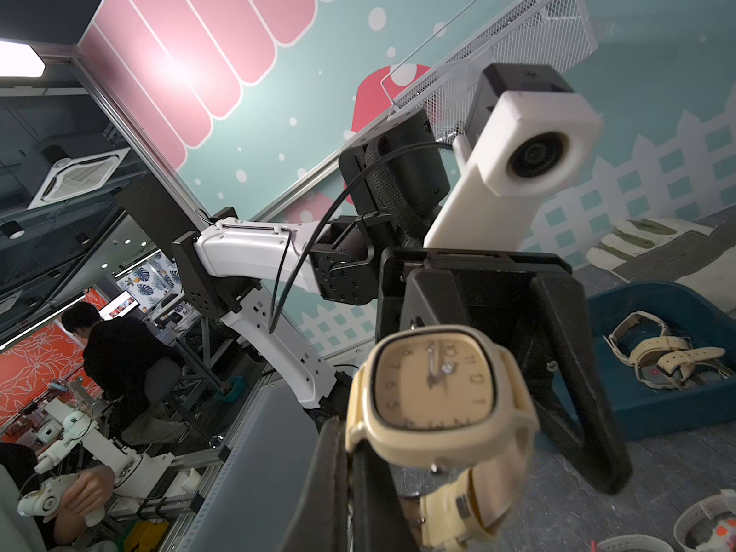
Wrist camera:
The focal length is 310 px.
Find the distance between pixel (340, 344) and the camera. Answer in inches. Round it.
Close to 35 inches.
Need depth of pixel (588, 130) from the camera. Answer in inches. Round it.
Pixel (588, 130) sits about 4 inches away.
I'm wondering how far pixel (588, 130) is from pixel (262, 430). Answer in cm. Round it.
That's roughly 90 centimeters.
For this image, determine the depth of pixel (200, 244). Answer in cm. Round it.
Around 36 centimeters.
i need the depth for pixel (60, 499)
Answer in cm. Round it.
That's 70 centimeters.
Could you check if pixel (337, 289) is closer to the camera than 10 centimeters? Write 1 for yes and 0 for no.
0
